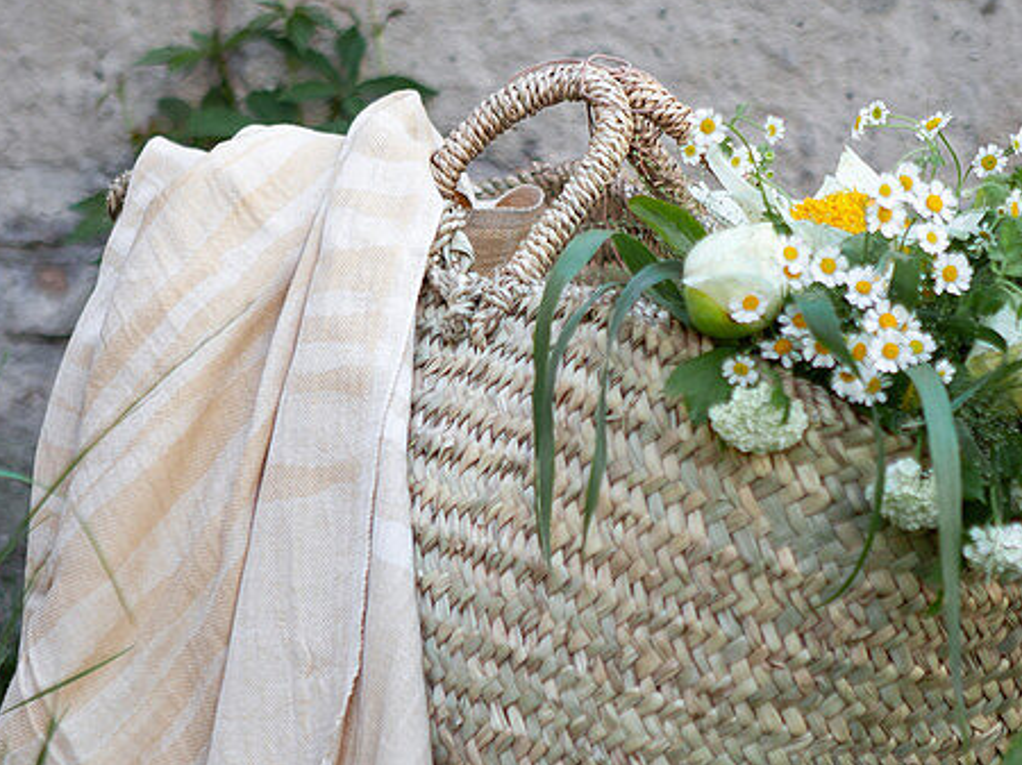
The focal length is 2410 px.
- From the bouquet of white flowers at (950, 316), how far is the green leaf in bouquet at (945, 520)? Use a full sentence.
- The distance from the bouquet of white flowers at (950, 316) to the green leaf in bouquet at (945, 520) is 10.9 centimeters.
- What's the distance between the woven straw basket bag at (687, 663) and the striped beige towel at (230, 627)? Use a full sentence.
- The actual distance between the woven straw basket bag at (687, 663) and the striped beige towel at (230, 627) is close to 20.5 centimeters.
